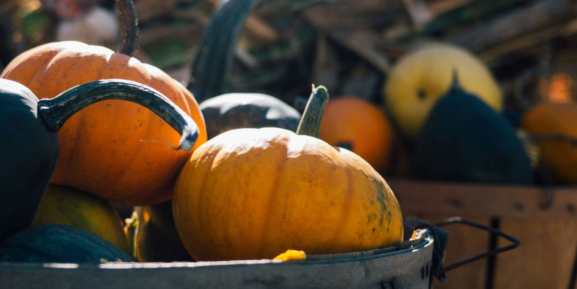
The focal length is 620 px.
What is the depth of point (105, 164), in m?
0.46
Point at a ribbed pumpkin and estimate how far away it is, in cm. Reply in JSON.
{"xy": [281, 196], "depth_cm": 41.5}
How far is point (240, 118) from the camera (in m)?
0.60
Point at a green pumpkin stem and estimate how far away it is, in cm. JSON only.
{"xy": [117, 92], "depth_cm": 39.9}
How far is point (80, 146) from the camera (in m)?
0.45
